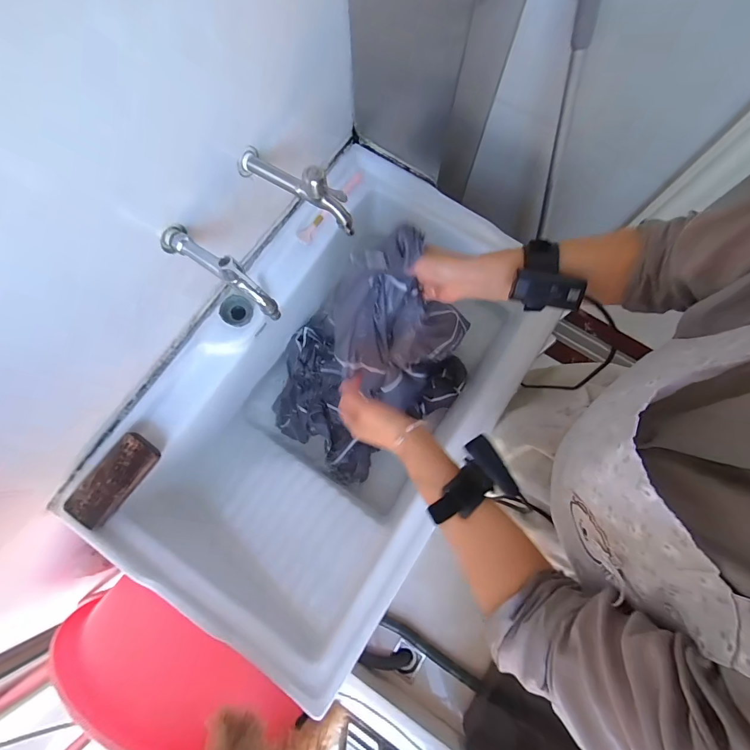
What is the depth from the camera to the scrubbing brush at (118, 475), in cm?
54.4
